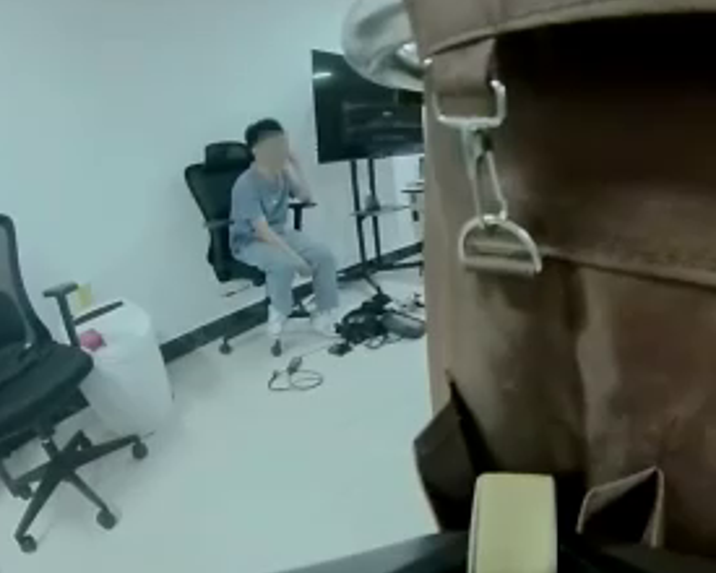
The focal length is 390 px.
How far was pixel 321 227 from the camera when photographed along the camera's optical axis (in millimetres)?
3419

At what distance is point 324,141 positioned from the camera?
127.67 inches

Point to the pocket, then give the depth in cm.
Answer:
(626,503), 12.0 cm

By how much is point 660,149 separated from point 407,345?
243.5 centimetres

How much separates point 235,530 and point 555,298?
5.389 feet

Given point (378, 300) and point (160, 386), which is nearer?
point (160, 386)

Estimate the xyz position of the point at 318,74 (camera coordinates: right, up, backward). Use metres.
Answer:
(-0.387, 1.659, -3.119)

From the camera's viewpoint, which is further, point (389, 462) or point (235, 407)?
point (235, 407)

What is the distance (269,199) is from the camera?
2.619 m

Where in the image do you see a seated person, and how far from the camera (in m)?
(279, 222), 2.686 m

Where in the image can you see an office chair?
[1,363]

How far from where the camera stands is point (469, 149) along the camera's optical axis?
11.3cm

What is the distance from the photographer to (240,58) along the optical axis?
9.276 feet

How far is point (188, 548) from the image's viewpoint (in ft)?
4.388

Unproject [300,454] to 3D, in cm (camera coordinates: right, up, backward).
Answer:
(-28.3, -72.1, -171.2)

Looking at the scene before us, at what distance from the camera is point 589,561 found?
6.4 centimetres

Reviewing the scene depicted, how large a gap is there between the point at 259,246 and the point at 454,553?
8.558ft

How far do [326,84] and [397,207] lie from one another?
119.9 cm

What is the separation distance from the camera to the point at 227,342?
279.1 cm

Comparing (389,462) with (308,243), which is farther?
(308,243)

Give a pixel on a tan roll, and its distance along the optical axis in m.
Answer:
(511,553), 0.077 m
